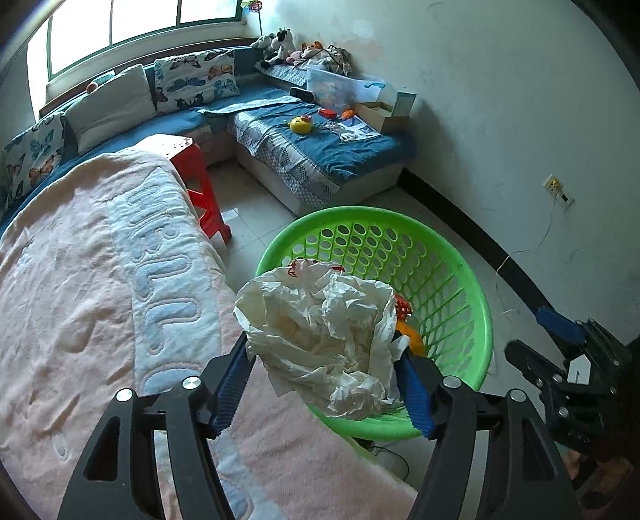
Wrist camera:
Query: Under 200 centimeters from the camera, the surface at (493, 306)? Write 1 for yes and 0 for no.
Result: 1
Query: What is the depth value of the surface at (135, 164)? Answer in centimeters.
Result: The surface at (135, 164) lies at roughly 26.0 centimeters from the camera.
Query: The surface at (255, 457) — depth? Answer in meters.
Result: The distance from the camera to the surface at (255, 457) is 0.119 meters.
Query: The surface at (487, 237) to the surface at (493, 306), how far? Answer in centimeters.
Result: The estimated distance from the surface at (493, 306) to the surface at (487, 237) is 39.7 centimeters.
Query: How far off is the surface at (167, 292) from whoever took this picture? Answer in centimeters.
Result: The range from the camera to the surface at (167, 292) is 17.3 centimeters.
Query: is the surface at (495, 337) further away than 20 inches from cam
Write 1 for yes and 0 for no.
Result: 1
